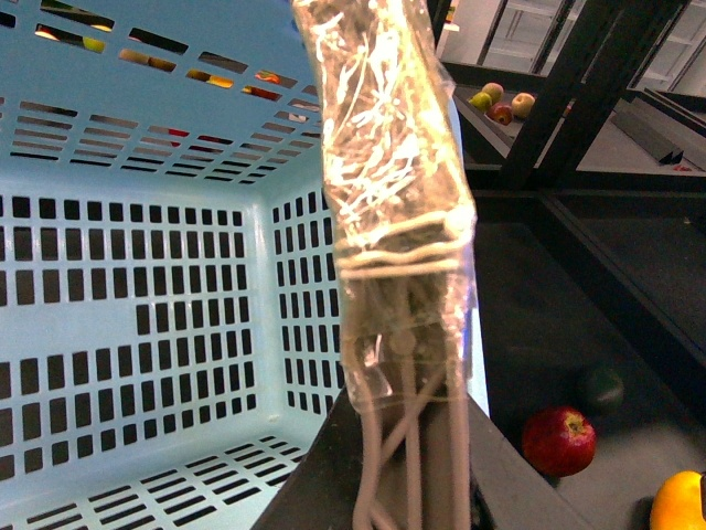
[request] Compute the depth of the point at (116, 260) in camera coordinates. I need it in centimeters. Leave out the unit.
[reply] 30.1
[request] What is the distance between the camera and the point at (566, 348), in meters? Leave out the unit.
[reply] 0.733
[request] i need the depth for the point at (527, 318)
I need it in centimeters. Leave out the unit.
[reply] 77.3
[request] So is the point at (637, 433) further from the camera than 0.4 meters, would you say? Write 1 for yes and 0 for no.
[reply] 1
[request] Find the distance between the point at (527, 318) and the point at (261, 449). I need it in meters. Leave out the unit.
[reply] 0.598
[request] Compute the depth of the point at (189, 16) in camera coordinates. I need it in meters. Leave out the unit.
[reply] 0.156
